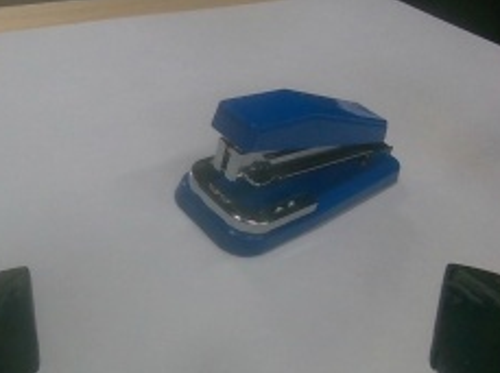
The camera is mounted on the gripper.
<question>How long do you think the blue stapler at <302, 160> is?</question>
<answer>11.1cm end to end.</answer>
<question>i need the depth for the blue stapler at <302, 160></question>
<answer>I'd estimate 23.5cm.</answer>
